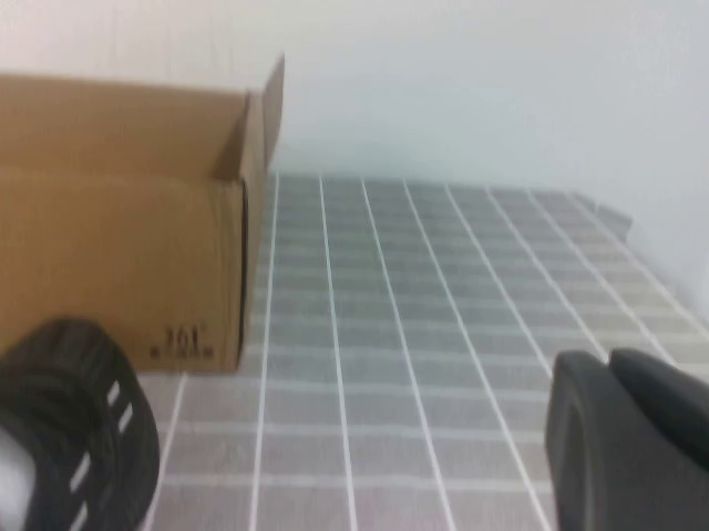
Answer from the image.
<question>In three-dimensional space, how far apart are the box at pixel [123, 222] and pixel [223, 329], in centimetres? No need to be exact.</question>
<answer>9 cm</answer>
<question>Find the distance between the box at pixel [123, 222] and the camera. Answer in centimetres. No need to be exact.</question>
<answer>36 cm</answer>
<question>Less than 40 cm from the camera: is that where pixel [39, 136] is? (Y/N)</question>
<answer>N</answer>
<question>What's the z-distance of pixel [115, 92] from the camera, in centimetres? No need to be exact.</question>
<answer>53 cm</answer>
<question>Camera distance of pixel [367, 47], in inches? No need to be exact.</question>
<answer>28 in</answer>
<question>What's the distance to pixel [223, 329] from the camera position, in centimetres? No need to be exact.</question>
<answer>40 cm</answer>
